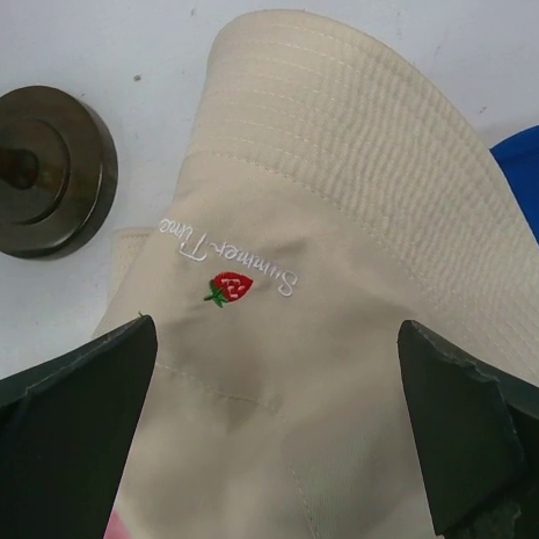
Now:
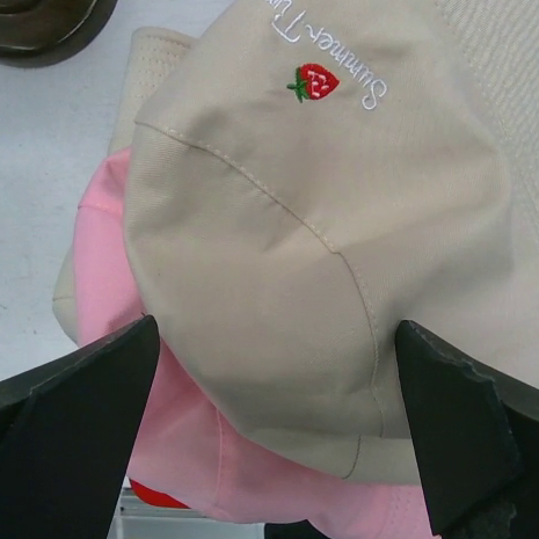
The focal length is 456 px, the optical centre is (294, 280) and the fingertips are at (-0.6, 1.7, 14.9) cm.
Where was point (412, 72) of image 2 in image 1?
[316, 258]
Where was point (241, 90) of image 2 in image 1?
[163, 314]
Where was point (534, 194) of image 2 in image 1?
[476, 331]
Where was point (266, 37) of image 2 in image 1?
[175, 264]
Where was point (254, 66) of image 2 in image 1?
[170, 290]
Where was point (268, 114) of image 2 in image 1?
[193, 325]
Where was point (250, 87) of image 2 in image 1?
[171, 308]
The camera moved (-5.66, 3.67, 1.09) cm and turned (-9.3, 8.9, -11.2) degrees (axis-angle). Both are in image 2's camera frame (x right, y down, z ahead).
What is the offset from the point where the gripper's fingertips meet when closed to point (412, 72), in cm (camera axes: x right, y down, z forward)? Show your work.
Same point in image 1: (316, 258)
Lens distortion: small
Without the rotation = (316, 258) rotated by (9.3, -8.9, 11.2) degrees = (256, 180)
Parallax in x = 256 - 412 = -156 px
Pixels from centre = 256 - 294 = -38 px
Depth = (focal length * move right - pixels from centre * move ahead) / parallax = (456 * (-5.66) - (-38) * 1.09) / (-156) = (-2580.96 - (-41.42)) / (-156) = -2539.54 / (-156) = 16.3 cm
Right of the camera = (x - centre x) * depth / focal length = (412 - 294) * 16.3 / 456 = 4.2 cm
Down from the camera = (y - centre y) * depth / focal length = (72 - 280) * 16.3 / 456 = -7.4 cm
Offset = (right, down, depth) - fingertips = (4.2, -7.4, 16.3) - (-0.6, 1.7, 14.9) = (4.8, -9.1, 1.4) cm
Would the fingertips close on that exact spot? no
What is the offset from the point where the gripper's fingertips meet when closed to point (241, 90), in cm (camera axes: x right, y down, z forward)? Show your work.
Same point in image 1: (163, 314)
Lens distortion: small
Without the rotation = (163, 314) rotated by (9.3, -8.9, 11.2) degrees = (84, 205)
Parallax in x = 84 - 241 = -157 px
Pixels from centre = 84 - 294 = -210 px
Depth = (focal length * move right - pixels from centre * move ahead) / parallax = (456 * (-5.66) - (-210) * 1.09) / (-157) = (-2580.96 - (-228.9)) / (-157) = -2352.06 / (-157) = 15.0 cm
Right of the camera = (x - centre x) * depth / focal length = (241 - 294) * 15.0 / 456 = -1.7 cm
Down from the camera = (y - centre y) * depth / focal length = (90 - 280) * 15.0 / 456 = -6.2 cm
Offset = (right, down, depth) - fingertips = (-1.7, -6.2, 15.0) - (-0.6, 1.7, 14.9) = (-1.1, -7.9, 0.1) cm
Would the fingertips close on that exact spot? no
